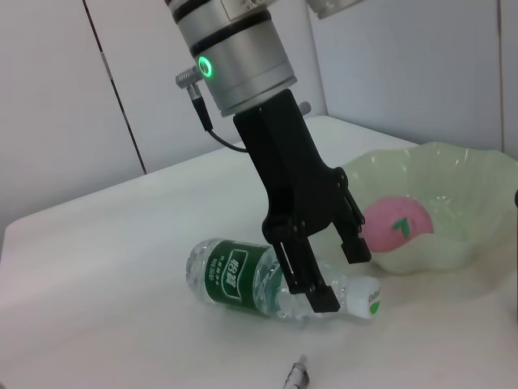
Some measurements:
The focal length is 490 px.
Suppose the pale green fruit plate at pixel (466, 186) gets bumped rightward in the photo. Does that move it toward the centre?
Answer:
No.
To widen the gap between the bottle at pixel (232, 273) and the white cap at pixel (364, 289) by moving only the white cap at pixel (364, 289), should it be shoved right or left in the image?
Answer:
Right.
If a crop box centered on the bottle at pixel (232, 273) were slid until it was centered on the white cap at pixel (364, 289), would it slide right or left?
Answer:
Right.
